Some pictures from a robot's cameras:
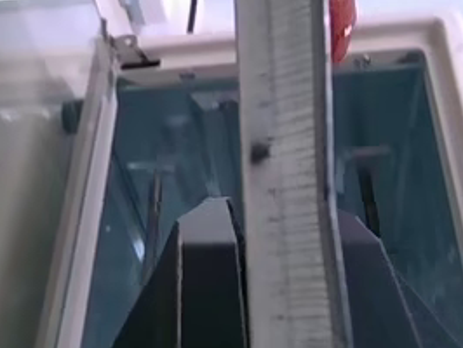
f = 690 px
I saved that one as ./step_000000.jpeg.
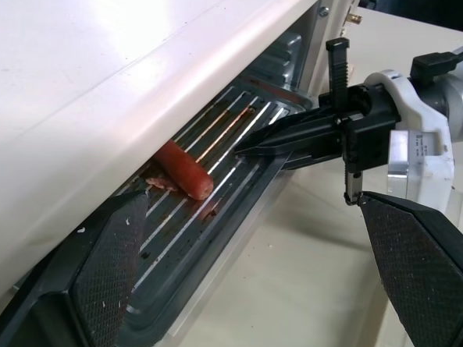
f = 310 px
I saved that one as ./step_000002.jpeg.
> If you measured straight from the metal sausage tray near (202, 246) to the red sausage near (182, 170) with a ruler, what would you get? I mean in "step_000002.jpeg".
Approx. 5.3 centimetres.
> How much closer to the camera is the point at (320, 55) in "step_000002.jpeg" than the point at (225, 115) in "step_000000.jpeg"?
6.4 centimetres.
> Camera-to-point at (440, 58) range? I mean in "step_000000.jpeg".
Approx. 27.7 centimetres.
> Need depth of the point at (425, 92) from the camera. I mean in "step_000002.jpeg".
Approx. 19.0 centimetres.
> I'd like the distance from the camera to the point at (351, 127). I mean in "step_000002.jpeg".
Approx. 18.6 centimetres.
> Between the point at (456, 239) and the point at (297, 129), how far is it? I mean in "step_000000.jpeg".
Approx. 19.7 centimetres.
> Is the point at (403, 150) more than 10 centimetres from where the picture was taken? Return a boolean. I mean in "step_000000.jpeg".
True
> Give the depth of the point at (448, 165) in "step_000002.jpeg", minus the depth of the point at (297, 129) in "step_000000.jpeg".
8.3 centimetres.
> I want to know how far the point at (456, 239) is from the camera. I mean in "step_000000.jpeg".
Approx. 24.3 centimetres.
